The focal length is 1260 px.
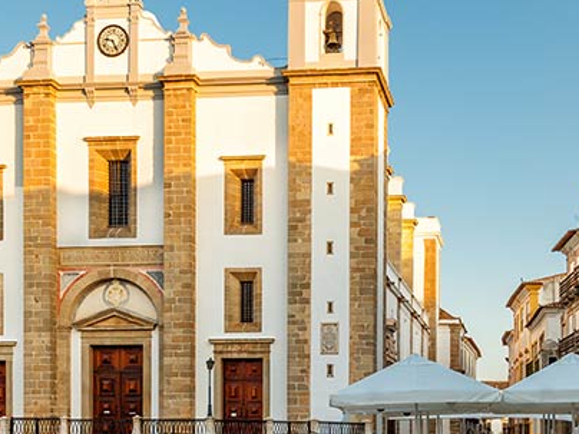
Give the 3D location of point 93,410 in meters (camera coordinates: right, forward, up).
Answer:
(-5.71, 36.93, -5.65)

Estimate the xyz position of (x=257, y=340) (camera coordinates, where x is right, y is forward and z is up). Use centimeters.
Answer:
(-91, 3578, -350)

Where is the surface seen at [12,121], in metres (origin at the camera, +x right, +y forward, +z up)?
(-8.32, 38.10, 2.88)

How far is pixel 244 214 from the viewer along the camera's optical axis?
122 ft

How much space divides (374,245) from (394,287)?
8802 mm

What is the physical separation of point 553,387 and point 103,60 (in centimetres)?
2499

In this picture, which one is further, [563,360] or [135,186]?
[135,186]

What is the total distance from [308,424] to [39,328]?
27.9 ft

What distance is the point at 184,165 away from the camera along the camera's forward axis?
119ft

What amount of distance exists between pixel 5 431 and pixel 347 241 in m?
10.7

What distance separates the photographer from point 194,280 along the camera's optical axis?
36274 millimetres

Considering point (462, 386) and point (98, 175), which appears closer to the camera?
point (462, 386)

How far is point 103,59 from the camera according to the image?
124 ft

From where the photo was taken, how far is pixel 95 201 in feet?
123

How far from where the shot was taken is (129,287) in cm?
3694

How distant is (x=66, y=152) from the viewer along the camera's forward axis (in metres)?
37.7

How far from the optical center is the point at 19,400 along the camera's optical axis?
120ft

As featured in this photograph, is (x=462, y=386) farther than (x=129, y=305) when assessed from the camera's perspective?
No

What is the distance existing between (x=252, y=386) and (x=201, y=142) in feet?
23.7

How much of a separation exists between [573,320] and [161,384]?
22.2 m

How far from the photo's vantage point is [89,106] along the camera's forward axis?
37710 mm
